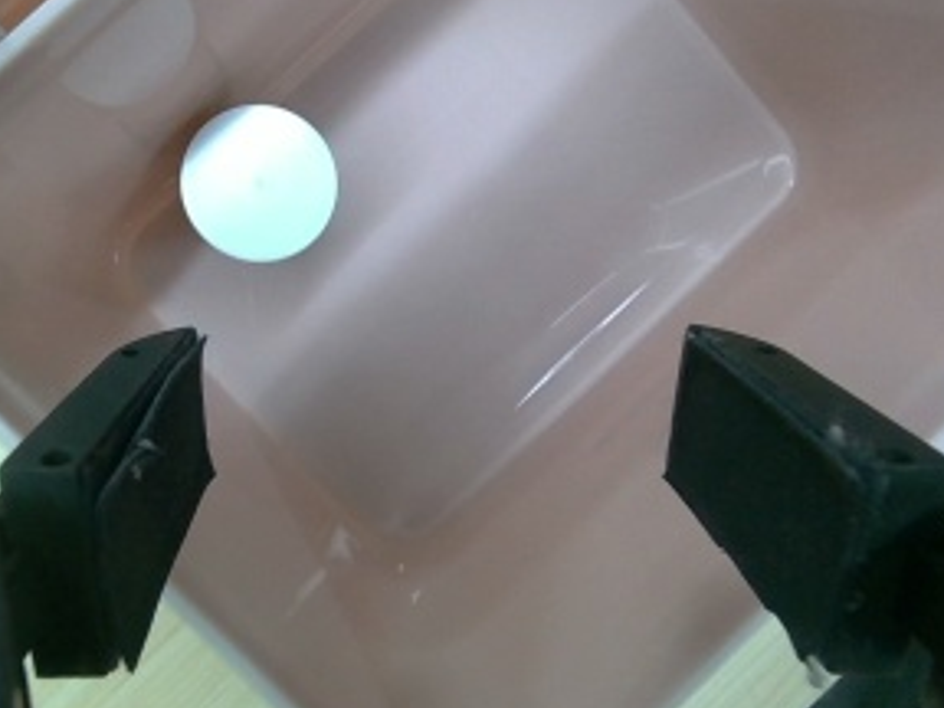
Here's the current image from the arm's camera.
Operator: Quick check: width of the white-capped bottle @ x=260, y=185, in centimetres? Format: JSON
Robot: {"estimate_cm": 4.0}
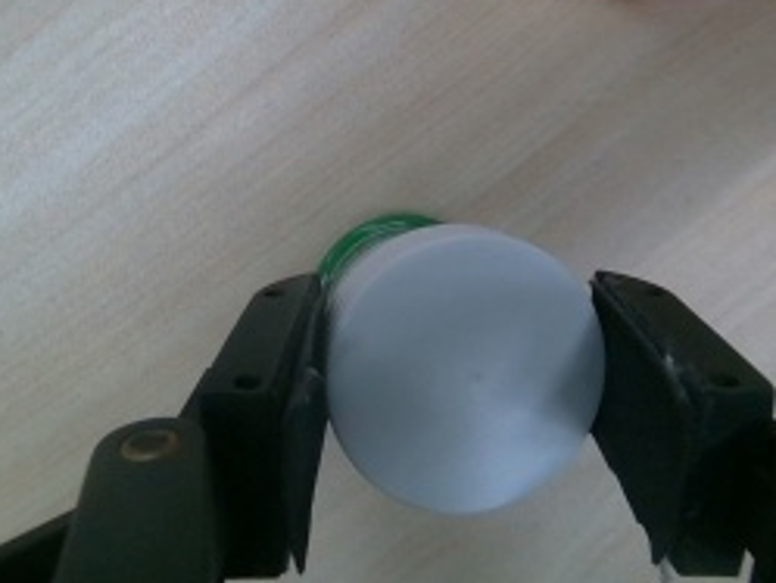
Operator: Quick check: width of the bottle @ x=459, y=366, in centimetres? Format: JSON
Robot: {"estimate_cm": 3.9}
